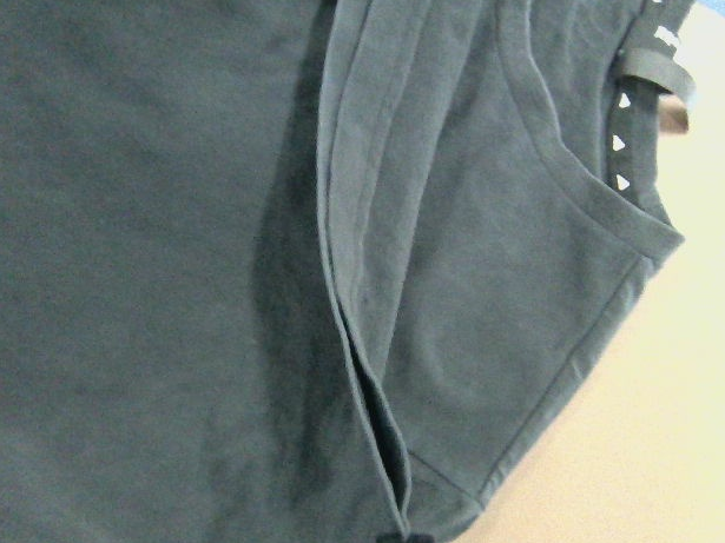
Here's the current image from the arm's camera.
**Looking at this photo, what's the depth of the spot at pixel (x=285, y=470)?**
I'd estimate 19.7 centimeters.

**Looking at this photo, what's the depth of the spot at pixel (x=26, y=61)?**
I'd estimate 18.9 centimeters.

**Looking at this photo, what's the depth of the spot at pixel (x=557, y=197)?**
I'd estimate 23.8 centimeters.

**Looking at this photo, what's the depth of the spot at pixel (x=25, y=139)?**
I'd estimate 19.0 centimeters.

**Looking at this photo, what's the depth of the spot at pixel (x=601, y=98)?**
I'd estimate 24.8 centimeters.

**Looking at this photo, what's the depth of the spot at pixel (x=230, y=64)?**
I'd estimate 20.8 centimeters.

